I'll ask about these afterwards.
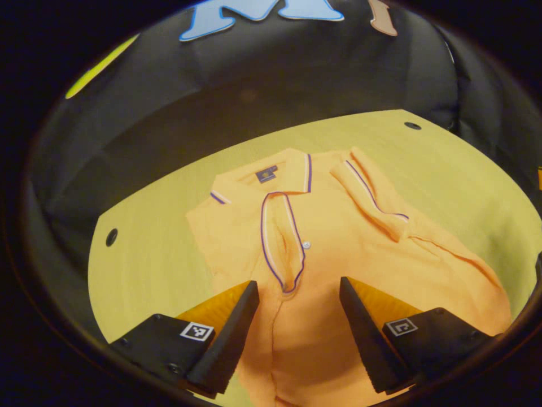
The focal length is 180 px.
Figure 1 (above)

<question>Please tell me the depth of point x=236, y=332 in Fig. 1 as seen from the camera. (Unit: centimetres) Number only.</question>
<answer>7.6</answer>
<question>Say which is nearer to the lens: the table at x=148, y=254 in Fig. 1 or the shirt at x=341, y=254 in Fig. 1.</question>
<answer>shirt</answer>
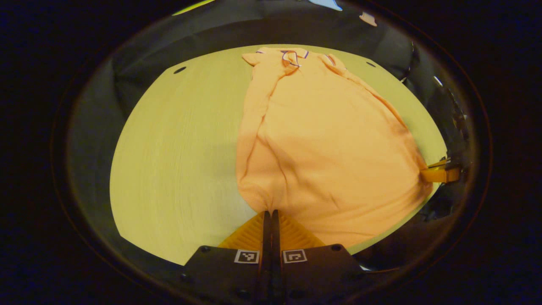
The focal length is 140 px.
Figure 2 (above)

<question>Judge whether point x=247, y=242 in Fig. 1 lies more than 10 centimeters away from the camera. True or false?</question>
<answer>true</answer>
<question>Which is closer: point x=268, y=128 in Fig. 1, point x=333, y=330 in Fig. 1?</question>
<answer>point x=333, y=330 in Fig. 1</answer>
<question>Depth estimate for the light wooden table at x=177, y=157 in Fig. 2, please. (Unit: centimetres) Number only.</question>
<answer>17.0</answer>
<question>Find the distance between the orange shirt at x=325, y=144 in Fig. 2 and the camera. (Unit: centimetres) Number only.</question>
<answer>16.6</answer>
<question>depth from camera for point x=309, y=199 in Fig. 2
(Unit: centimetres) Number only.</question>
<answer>13.7</answer>
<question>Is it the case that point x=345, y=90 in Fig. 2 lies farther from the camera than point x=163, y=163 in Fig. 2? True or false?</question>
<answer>true</answer>
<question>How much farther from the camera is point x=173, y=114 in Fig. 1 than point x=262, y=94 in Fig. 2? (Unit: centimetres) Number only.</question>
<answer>12.4</answer>
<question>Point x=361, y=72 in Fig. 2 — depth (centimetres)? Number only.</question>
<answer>30.0</answer>
